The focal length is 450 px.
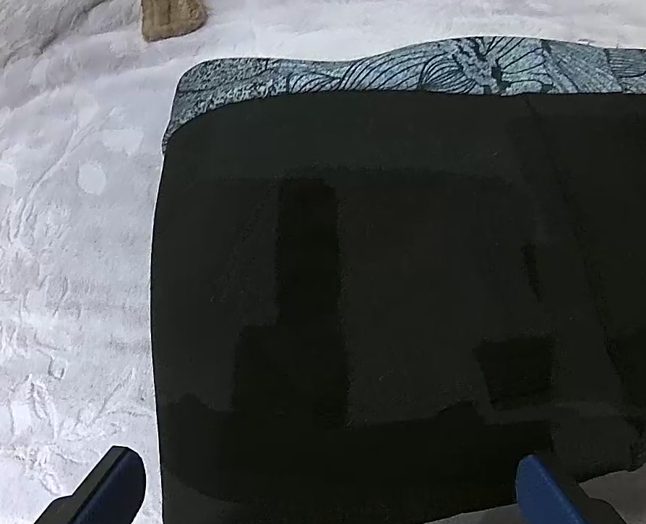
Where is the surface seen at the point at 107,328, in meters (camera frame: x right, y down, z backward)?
(-0.109, 0.031, -0.204)

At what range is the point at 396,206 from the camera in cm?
16.1

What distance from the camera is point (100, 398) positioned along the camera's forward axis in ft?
0.633

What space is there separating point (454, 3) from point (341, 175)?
199 millimetres

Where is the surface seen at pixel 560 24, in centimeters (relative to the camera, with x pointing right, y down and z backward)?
(17.2, -18.3, -26.3)

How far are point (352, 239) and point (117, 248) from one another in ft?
0.435

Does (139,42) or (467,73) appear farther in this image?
(139,42)

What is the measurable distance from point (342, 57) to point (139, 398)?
22.5cm

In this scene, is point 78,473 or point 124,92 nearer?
point 78,473

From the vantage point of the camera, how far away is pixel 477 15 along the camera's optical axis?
26.5cm

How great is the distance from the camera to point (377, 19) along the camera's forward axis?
265mm

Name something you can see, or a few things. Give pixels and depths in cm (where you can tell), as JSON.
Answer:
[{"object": "blue leaf-patterned waistband", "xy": [425, 70], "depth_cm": 17.9}, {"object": "black pants", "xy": [433, 299]}, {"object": "grey blanket", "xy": [21, 189], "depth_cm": 23.5}]

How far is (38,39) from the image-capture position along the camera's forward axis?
0.835ft

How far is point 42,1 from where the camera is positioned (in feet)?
0.807

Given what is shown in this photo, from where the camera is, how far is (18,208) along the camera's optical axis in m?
0.230

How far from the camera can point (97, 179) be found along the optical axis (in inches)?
9.18

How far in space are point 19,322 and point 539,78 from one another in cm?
29.1
